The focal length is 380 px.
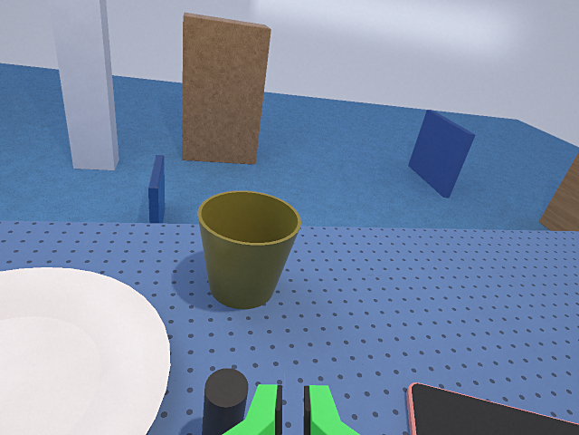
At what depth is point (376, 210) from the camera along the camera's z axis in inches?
91.81

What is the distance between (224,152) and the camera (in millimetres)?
2551

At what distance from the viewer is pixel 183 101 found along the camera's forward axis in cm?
232.4

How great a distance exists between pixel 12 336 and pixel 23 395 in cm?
5.6

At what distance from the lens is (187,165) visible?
2.469m

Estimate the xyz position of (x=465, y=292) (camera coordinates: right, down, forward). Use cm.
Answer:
(19.7, 8.4, 42.4)

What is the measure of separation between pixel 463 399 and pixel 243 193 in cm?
25.5

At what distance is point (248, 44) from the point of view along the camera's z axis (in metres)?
2.228

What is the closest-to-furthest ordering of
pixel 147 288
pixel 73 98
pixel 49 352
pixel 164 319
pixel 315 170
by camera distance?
pixel 49 352, pixel 164 319, pixel 147 288, pixel 73 98, pixel 315 170

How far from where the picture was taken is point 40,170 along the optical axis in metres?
2.117

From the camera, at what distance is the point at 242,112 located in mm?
2432

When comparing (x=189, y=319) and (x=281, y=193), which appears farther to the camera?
(x=281, y=193)

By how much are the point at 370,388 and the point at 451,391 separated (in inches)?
2.51

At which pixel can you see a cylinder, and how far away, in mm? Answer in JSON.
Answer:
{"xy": [223, 401], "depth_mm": 212}

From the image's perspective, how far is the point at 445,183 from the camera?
2.636 metres

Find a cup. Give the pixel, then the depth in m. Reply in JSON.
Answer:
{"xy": [245, 263], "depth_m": 0.310}

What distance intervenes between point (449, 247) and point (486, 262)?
0.047 meters

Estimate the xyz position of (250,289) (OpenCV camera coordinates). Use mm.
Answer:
(-35, 63, 332)

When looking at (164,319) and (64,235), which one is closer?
(164,319)
